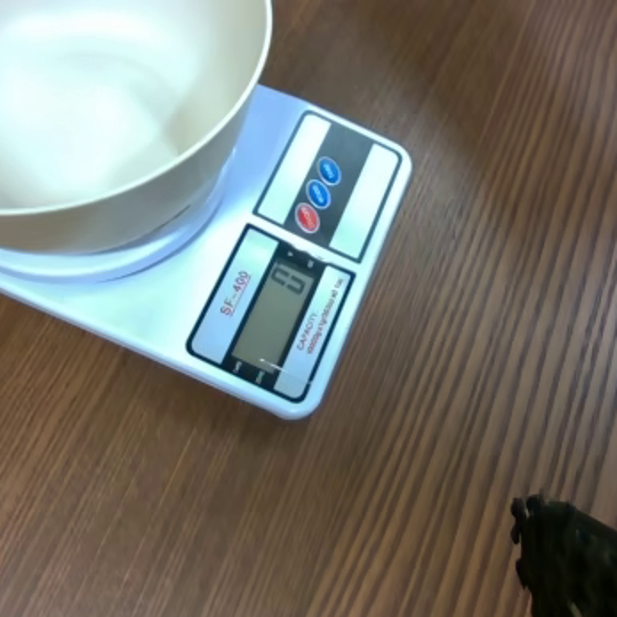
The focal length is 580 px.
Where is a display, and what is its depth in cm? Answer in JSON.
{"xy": [269, 328], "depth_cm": 25.5}
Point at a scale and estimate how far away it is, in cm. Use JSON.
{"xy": [224, 296], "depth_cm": 25.6}
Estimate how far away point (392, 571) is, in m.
0.24
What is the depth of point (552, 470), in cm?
25.7
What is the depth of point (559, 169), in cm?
31.4
